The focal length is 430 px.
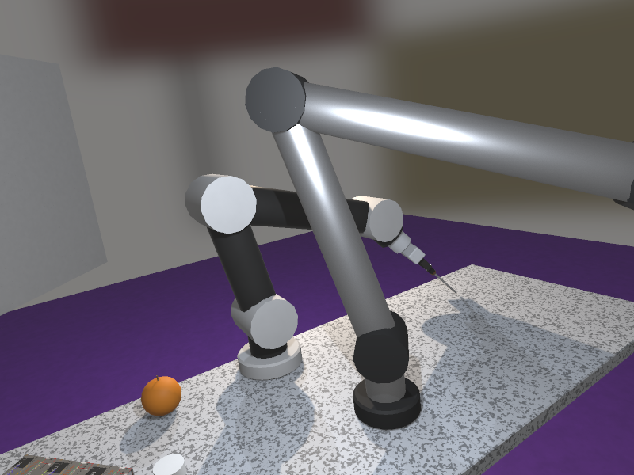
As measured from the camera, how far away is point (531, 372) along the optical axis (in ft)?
2.63

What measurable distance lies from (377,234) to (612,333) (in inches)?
20.87

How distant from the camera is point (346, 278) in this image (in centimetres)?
66.3

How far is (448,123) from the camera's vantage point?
1.755 ft

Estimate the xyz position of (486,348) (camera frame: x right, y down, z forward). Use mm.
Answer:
(352, 231, 897)

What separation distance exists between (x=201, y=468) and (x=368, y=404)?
276 mm

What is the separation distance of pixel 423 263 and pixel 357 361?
47.4cm

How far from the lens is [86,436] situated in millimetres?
769

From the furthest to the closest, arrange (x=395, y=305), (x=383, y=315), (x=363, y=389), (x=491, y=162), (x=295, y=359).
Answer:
(x=395, y=305) > (x=295, y=359) > (x=363, y=389) > (x=383, y=315) > (x=491, y=162)

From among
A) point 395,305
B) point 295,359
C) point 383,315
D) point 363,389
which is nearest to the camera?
point 383,315

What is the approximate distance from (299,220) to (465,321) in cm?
46.9

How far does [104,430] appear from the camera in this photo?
78.1 cm

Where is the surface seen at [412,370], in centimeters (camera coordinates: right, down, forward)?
(18.9, 26.2, 85.3)

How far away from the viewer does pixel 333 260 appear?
0.66 m

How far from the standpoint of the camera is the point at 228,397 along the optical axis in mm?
834

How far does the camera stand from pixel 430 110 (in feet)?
1.80

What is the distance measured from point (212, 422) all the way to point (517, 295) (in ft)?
2.67

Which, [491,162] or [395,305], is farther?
[395,305]

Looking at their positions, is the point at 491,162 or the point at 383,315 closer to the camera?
the point at 491,162

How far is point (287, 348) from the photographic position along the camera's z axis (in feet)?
3.03

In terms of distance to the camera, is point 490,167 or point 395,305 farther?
point 395,305

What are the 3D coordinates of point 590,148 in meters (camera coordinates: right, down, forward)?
(0.309, -0.101, 0.488)

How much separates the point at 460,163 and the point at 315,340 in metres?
0.60
